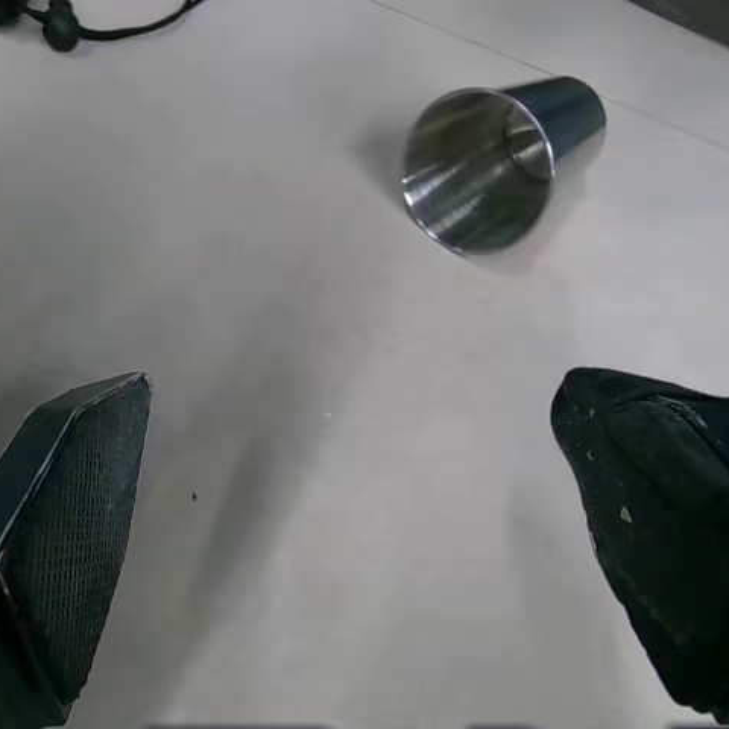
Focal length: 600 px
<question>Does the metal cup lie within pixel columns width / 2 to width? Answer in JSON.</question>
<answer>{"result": "yes"}</answer>
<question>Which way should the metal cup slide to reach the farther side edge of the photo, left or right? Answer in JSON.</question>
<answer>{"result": "left"}</answer>
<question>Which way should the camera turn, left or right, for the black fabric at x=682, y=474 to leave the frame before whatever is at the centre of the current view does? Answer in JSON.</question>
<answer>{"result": "left"}</answer>
